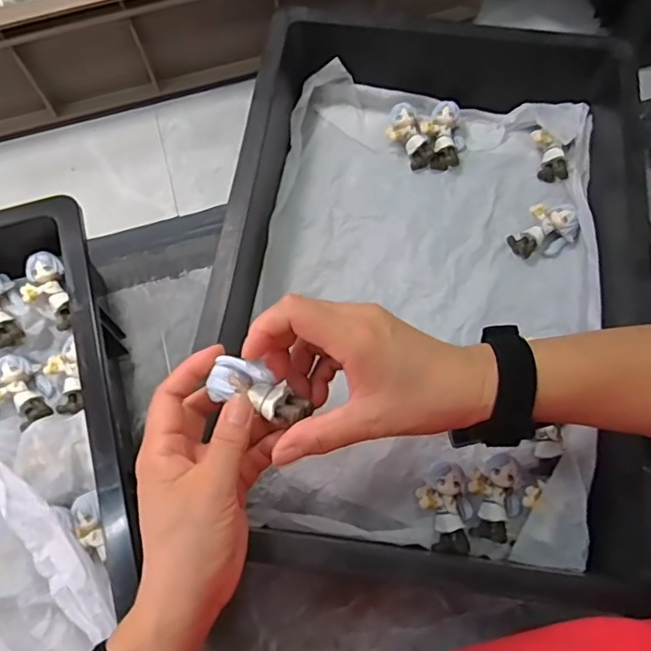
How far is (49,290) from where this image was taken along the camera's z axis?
0.436 metres

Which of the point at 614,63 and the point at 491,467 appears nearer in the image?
the point at 491,467

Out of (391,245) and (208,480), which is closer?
(208,480)

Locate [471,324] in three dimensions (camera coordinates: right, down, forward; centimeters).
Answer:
(11.8, -0.1, 44.5)

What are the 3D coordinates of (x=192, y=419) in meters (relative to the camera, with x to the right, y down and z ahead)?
(-0.078, 0.056, 0.329)

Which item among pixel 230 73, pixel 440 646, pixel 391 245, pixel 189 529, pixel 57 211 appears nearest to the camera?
pixel 189 529

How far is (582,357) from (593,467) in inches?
4.78

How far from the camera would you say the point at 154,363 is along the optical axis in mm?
462

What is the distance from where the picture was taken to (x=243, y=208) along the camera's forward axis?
41.2cm

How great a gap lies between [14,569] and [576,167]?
530 millimetres

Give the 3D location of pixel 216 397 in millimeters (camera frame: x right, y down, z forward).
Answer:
(-62, 41, 318)

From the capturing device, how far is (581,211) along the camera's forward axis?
18.03 inches

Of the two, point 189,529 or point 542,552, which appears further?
point 542,552

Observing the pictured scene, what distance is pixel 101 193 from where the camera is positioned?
1.733 ft

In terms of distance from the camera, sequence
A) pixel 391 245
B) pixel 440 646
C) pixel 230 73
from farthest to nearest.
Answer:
pixel 230 73 → pixel 391 245 → pixel 440 646

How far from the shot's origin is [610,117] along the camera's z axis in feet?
1.483

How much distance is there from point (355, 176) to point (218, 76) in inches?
6.99

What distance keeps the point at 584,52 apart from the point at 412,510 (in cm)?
39.5

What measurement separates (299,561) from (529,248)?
314 mm

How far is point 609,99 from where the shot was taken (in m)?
0.458

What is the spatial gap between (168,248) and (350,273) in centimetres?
16.7

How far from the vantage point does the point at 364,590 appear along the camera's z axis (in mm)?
389

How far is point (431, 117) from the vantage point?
0.517 metres
